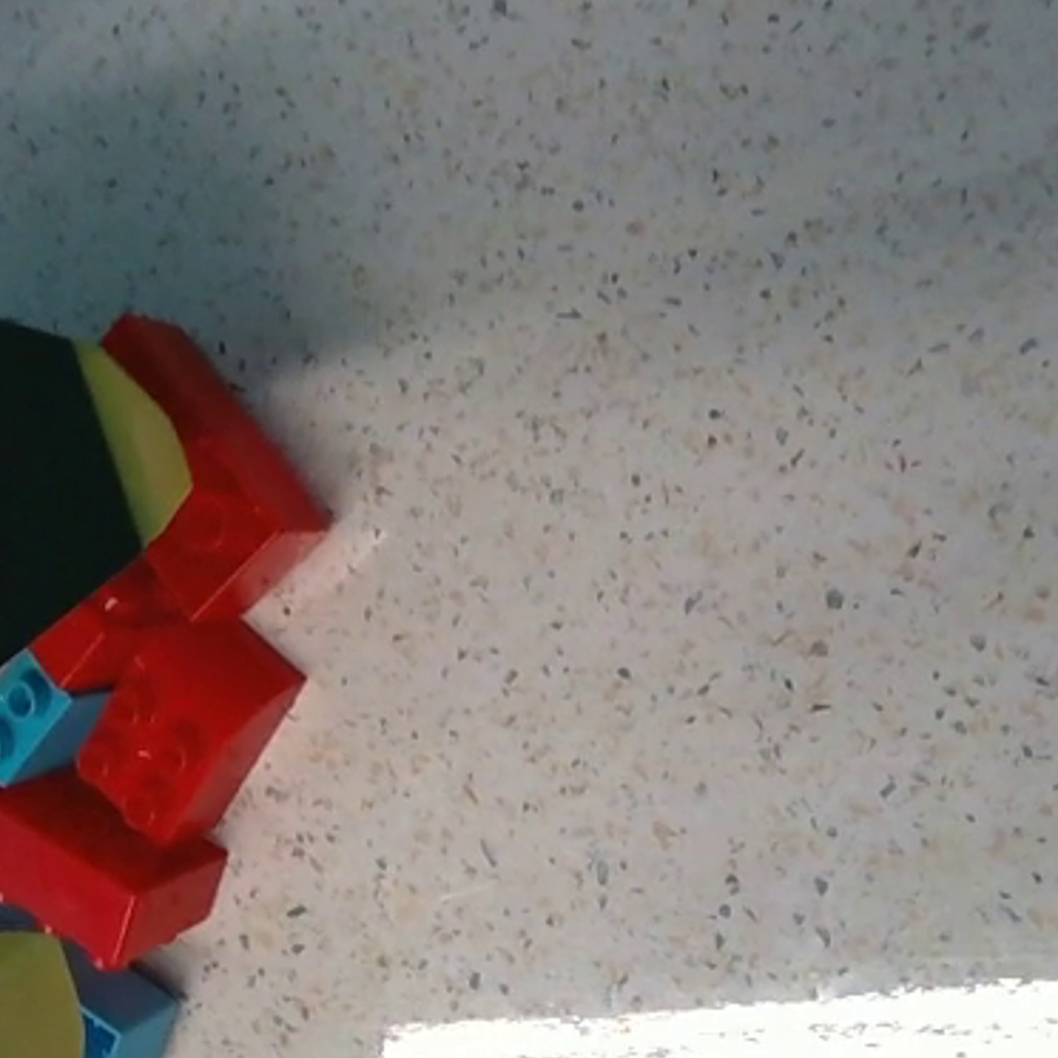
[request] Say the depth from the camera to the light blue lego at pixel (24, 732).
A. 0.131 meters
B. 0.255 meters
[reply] B
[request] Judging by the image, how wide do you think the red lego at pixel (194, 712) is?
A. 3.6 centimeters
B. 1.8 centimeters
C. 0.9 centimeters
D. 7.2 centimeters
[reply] A
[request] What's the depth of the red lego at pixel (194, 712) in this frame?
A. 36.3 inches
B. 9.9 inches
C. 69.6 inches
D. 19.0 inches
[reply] B
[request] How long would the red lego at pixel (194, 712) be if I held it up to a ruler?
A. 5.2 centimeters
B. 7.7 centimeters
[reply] A
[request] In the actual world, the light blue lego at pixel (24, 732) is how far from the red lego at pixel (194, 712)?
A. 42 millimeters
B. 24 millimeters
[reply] A
